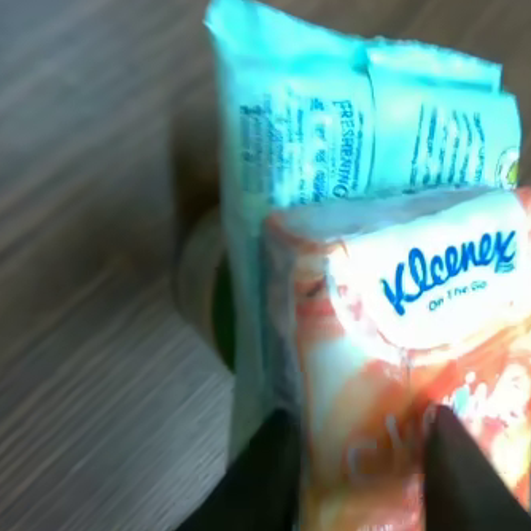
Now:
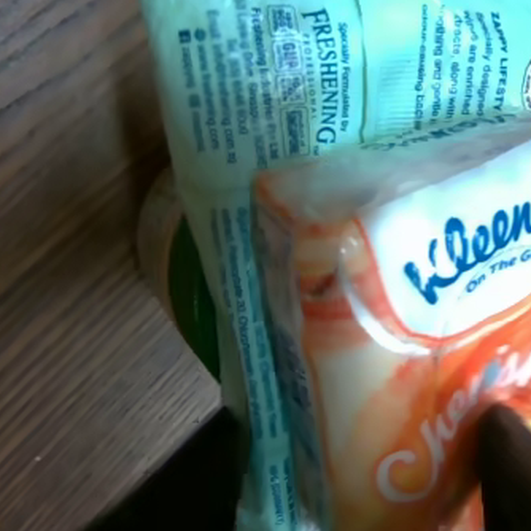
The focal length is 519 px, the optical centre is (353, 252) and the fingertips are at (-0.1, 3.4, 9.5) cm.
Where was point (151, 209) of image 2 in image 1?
[193, 247]
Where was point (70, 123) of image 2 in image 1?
[131, 171]
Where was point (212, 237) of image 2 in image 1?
[247, 260]
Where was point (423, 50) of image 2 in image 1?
[419, 135]
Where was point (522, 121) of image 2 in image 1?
[478, 187]
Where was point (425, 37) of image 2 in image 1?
[421, 126]
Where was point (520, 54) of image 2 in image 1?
[495, 145]
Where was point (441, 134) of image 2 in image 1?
[415, 191]
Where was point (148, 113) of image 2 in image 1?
[198, 165]
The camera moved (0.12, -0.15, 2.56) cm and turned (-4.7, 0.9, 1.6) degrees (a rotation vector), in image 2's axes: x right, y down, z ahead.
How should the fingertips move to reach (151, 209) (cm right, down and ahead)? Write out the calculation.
Match in image 1: (193, 247)
Lens distortion: small
Corrected for the turn = (193, 247) rotated by (4.7, -0.9, -1.6) degrees = (183, 209)
Disparity in x = 183 − 151 = 32 px
Pixels from centre = 183 − 353 = -170 px
Depth = (focal length × move right − pixels from centre × move ahead) ÷ disparity = (519 × 0.12 − (-170) × 2.56) ÷ 32 = (62.28 − (-435.2)) ÷ 32 = 497.48 ÷ 32 = 15.5 cm
Right of the camera = (x − centre x) × depth ÷ focal length = (151 − 353) × 15.5 ÷ 519 = -6.0 cm
Down from the camera = (y − centre y) × depth ÷ focal length = (209 − 252) × 15.5 ÷ 519 = -1.3 cm
Offset = (right, down, depth) − fingertips = (-6.0, -1.3, 15.5) − (-0.1, 3.4, 9.5) = (-5.9, -4.7, 6.0) cm
Between the fingers? no
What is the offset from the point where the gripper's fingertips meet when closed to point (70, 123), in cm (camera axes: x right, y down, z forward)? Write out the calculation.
Match in image 1: (131, 171)
Lens distortion: small
Corrected for the turn = (131, 171) rotated by (4.7, -0.9, -1.6) degrees = (115, 133)
Disparity in x = 115 − 70 = 45 px
Pixels from centre = 115 − 353 = -238 px
Depth = (focal length × move right − pixels from centre × move ahead) ÷ disparity = (519 × 0.12 − (-238) × 2.56) ÷ 45 = (62.28 − (-609.28)) ÷ 45 = 671.56 ÷ 45 = 14.9 cm
Right of the camera = (x − centre x) × depth ÷ focal length = (70 − 353) × 14.9 ÷ 519 = -8.1 cm
Down from the camera = (y − centre y) × depth ÷ focal length = (123 − 252) × 14.9 ÷ 519 = -3.7 cm
Offset = (right, down, depth) − fingertips = (-8.1, -3.7, 14.9) − (-0.1, 3.4, 9.5) = (-8.0, -7.1, 5.4) cm
Between the fingers? no
